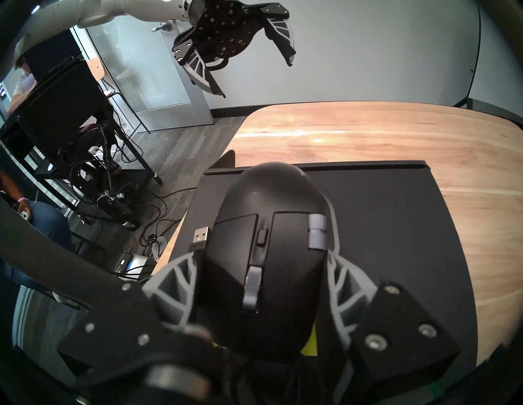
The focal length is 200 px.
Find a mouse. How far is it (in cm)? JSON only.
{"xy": [266, 248], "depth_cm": 9.2}
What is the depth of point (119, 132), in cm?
120.3
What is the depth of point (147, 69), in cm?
174.0
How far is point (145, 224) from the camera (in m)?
1.384
